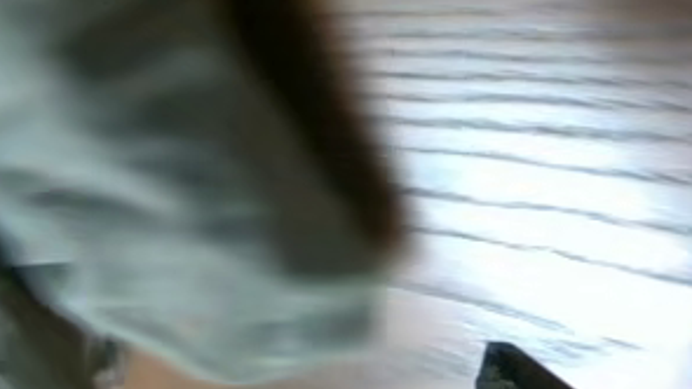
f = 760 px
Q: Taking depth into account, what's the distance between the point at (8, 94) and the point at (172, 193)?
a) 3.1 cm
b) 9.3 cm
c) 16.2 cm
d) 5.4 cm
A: a)
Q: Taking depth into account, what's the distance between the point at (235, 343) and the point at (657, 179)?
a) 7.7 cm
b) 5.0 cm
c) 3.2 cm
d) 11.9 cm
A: a)
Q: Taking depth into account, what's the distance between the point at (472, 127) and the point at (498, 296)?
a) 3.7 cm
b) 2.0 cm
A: a)
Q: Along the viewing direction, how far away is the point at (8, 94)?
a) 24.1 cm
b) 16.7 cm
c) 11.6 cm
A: c)
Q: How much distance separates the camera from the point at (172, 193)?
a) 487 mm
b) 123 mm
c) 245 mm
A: b)
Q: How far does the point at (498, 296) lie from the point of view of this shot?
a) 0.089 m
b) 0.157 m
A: b)
